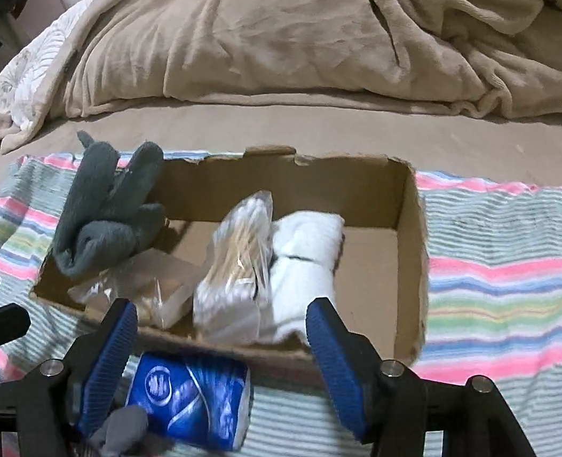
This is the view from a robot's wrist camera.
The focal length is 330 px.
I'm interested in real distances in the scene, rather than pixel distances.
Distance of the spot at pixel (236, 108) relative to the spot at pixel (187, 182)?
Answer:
About 222 millimetres.
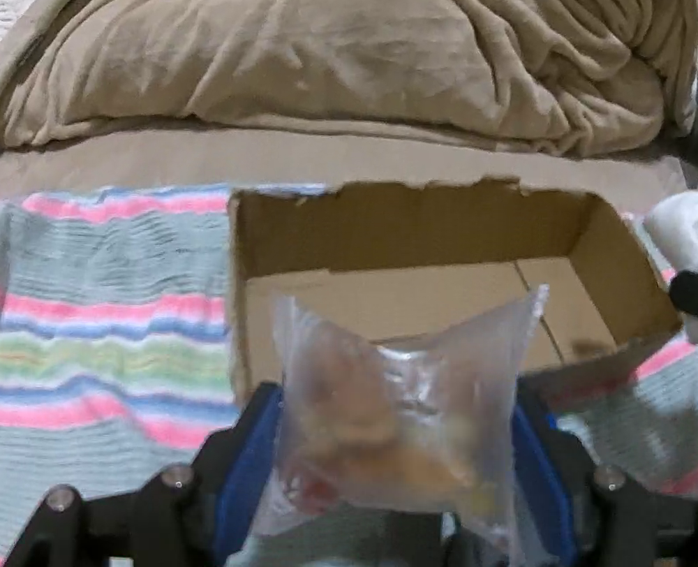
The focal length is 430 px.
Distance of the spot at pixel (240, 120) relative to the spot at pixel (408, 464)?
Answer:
About 400 millimetres.
